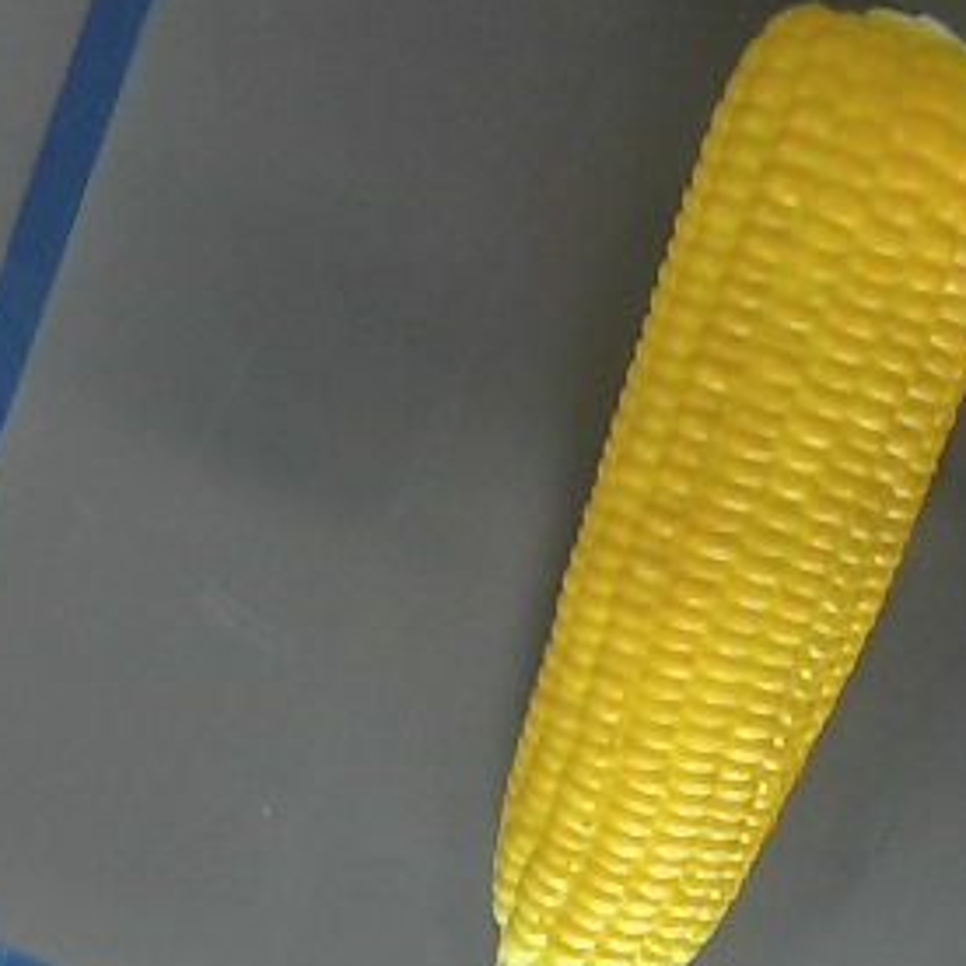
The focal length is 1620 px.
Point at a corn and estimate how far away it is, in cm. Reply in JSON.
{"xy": [852, 222], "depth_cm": 22.1}
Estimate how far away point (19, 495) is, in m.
0.286
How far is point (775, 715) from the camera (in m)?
0.241
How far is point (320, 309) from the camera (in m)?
0.276
